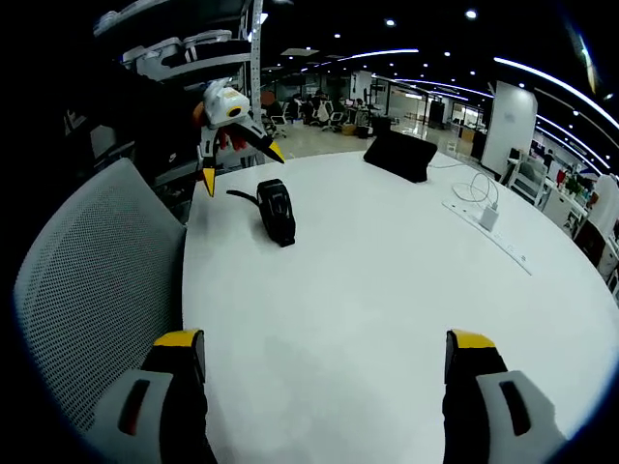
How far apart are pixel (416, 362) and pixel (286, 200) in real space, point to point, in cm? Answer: ~27.9 centimeters
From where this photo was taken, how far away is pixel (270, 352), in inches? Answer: ~7.5 inches
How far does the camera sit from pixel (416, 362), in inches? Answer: ~6.9 inches
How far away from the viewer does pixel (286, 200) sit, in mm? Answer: ~306 millimeters
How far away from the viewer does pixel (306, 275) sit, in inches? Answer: ~11.0 inches
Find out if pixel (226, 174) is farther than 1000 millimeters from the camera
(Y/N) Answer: N
